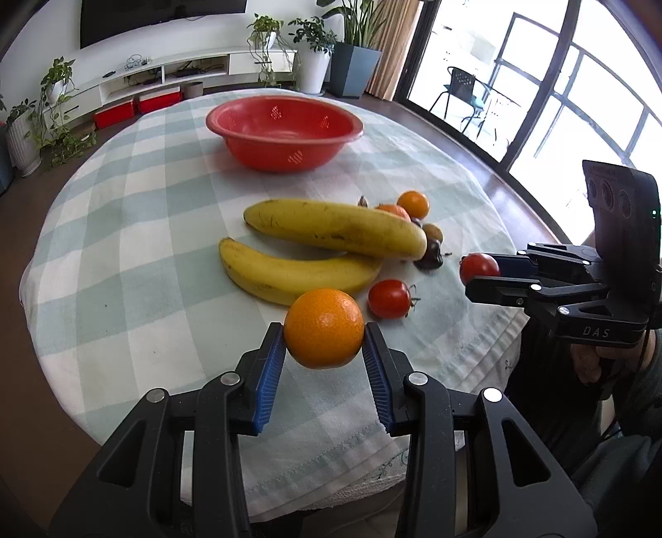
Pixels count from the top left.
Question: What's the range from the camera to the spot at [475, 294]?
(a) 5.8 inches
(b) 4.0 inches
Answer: a

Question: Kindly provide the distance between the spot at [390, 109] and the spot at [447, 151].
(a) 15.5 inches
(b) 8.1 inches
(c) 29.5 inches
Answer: c

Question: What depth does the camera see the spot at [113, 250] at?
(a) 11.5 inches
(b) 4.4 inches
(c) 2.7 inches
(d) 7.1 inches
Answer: d

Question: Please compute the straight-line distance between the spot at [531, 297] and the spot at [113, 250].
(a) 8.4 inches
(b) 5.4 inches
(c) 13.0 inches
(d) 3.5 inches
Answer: c

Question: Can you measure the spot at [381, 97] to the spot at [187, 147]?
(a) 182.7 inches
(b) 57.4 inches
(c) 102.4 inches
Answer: c

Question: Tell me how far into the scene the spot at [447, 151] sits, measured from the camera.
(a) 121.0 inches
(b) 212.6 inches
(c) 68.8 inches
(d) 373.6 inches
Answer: c

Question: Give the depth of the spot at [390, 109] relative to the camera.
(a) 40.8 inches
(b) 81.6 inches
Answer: b

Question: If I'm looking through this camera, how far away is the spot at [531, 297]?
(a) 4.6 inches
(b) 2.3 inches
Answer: a

